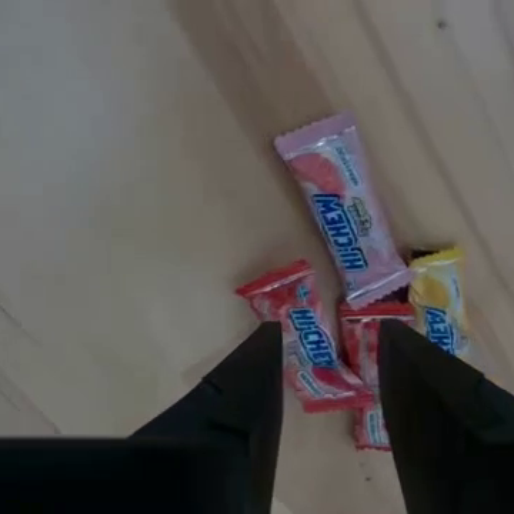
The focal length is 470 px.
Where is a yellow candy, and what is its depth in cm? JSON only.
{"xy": [434, 291], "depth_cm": 15.9}
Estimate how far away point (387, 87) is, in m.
0.149
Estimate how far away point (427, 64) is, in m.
0.149
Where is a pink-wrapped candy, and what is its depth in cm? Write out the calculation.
Pixel: (320, 149)
Opposite edges: (311, 125), (388, 292)
Span in the image = sqrt((388 - 311)**2 + (292 - 125)**2) = 184 px
Actual span ~ 6.1 cm
Distance = focal length * actual span / span in the image = 470 * 6.1 / 184 = 15.6 cm
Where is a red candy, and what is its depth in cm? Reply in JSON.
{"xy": [281, 294], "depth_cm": 15.0}
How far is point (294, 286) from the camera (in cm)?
14.9
